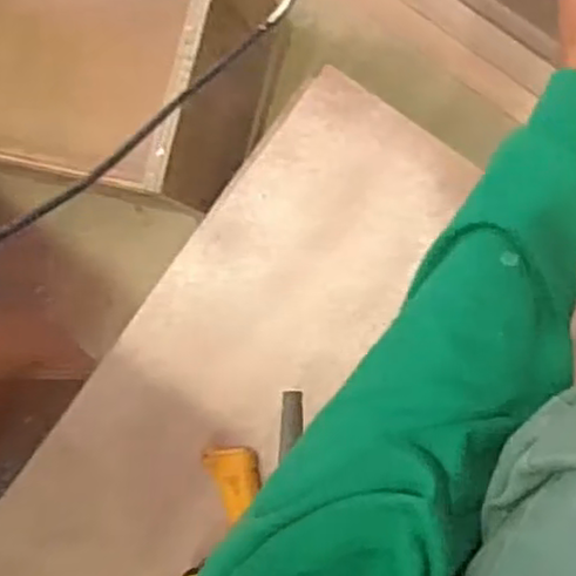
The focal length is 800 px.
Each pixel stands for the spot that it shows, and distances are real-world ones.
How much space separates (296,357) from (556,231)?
0.32 m

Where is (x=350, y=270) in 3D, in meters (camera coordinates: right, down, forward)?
(0.052, -0.014, 0.638)

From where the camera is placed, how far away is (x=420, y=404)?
0.32m

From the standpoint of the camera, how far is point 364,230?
0.64 m

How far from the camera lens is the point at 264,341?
651 mm

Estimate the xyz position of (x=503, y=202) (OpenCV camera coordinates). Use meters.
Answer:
(0.099, -0.039, 0.354)

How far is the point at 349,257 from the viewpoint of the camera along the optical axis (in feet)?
2.10

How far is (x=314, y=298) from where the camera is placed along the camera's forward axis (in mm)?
642

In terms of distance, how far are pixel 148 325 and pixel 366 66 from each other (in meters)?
0.37

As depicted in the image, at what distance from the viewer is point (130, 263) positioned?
91.0 centimetres

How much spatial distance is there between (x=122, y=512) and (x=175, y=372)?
13.5 cm

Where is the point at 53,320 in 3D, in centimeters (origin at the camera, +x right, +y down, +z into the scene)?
(-24.8, 3.5, 93.0)

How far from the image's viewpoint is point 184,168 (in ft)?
2.43

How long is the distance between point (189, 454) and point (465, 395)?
407mm

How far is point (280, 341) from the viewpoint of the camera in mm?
644

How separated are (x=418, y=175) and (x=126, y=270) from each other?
1.304 ft

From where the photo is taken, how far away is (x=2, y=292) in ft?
3.13
